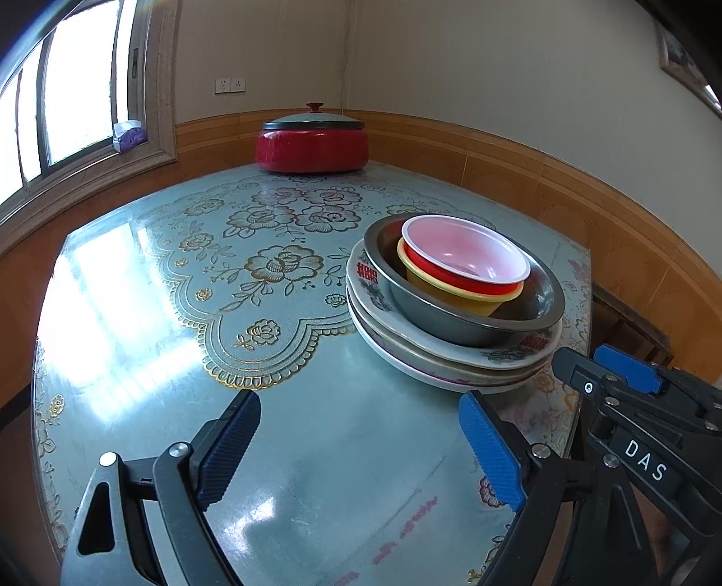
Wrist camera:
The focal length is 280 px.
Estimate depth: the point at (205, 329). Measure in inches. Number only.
9.1
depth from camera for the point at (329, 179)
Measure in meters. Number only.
0.625
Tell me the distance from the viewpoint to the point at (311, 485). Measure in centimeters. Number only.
14.6
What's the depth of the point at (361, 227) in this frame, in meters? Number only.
0.415
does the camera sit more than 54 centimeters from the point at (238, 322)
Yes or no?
No.
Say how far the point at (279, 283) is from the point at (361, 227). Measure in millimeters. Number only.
184
